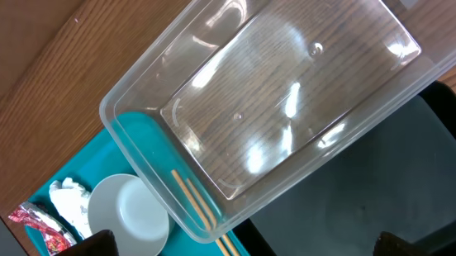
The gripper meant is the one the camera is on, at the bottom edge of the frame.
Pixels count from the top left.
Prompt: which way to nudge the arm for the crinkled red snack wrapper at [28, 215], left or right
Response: Left

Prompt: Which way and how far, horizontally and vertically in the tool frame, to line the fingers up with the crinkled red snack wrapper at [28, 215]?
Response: Left 32.1 centimeters, down 18.3 centimeters

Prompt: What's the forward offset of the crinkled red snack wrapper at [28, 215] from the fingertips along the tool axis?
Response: 24.2 centimeters

